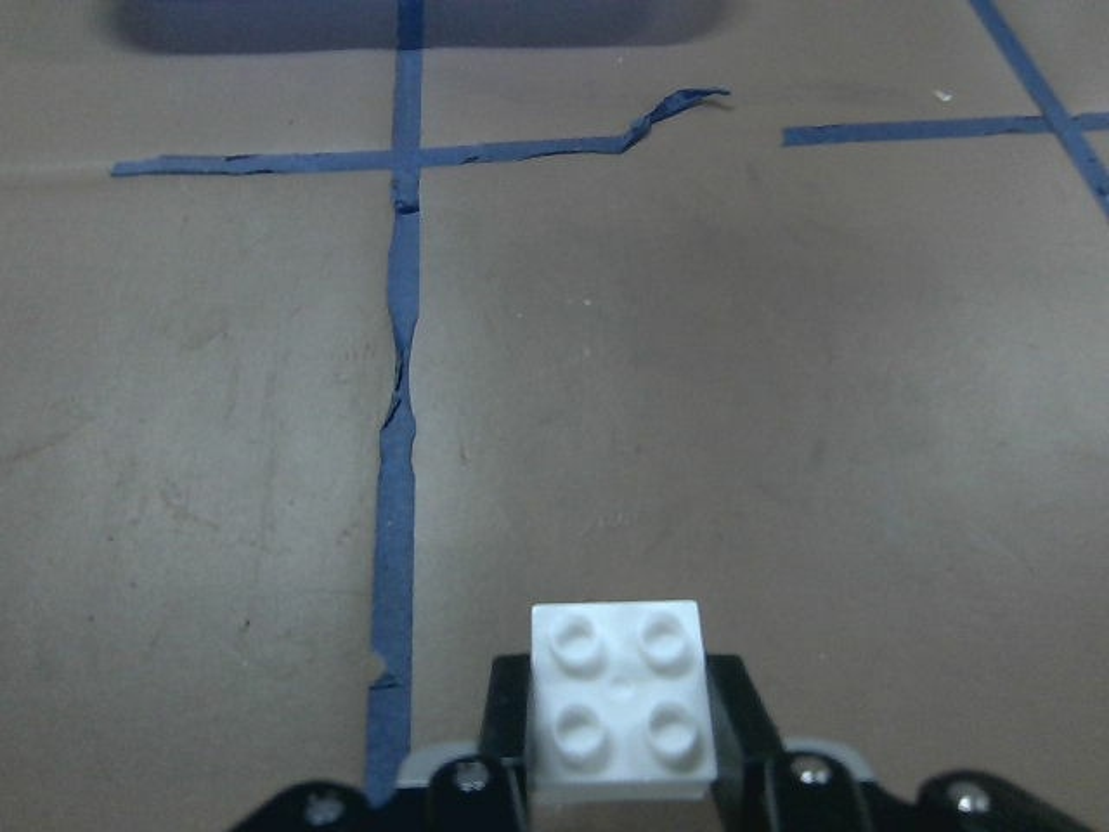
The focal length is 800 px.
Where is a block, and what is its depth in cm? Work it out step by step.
Position in the image: (621, 723)
Edge pixels: (619, 604), (623, 799)
Size in pixels = sqrt((623 - 619)**2 + (799 - 604)**2) = 195 px
Physical size ~ 3.2 cm
Distance from the camera = focal length * physical size / size in pixels = 800 * 3.2 / 195 = 13.1 cm
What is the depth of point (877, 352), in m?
0.24
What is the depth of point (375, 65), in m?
0.32
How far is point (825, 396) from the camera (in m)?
0.23
